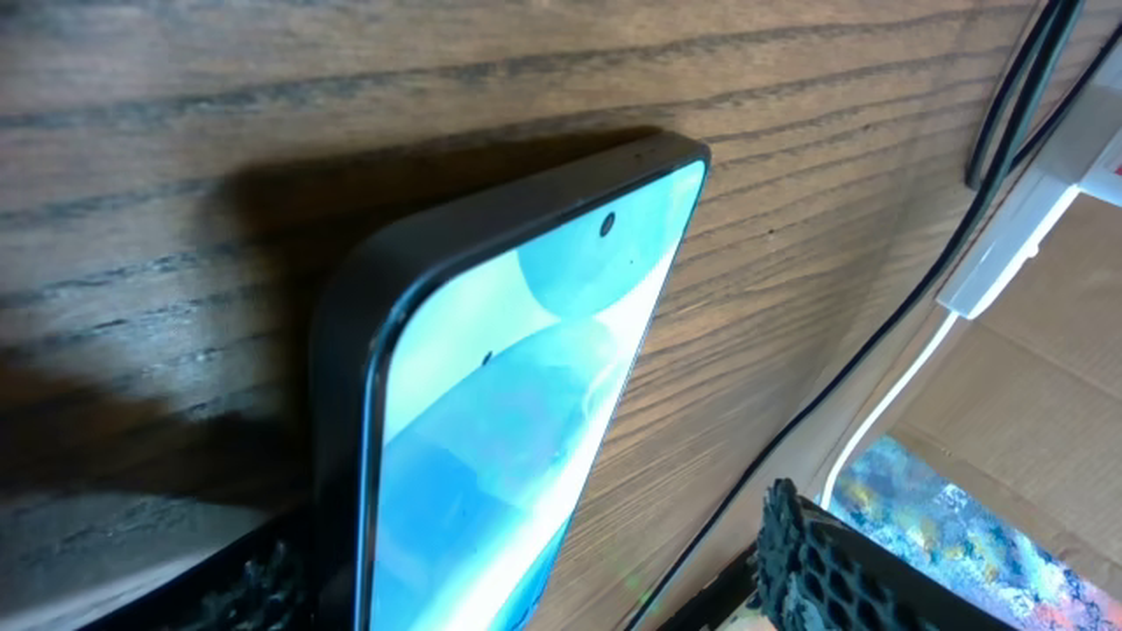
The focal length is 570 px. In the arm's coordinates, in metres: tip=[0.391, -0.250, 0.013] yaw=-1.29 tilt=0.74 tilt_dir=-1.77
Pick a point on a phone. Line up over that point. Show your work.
Phone: at (484, 312)
Spot straight below the gripper: (473, 417)
Gap right in the image: about -0.007 m
Gap up in the image: about 0.049 m
Image right, in the arm's axes = (cos(yaw), sin(yaw)) = (cos(-1.29), sin(-1.29)) = (0.277, -0.961)
Image up, in the arm's axes = (-sin(yaw), cos(yaw)) = (0.961, 0.277)
Move = gap right * image right + gap up * image up = -0.007 * (0.277, -0.961) + 0.049 * (0.961, 0.277) = (0.045, 0.020) m
Target = tip + move = (0.391, -0.250) + (0.045, 0.020) = (0.436, -0.230) m
Length of the move = sqrt(0.045^2 + 0.020^2) = 0.049 m
Already lined up (within 0.02 m)? 0.049 >= 0.02, so no
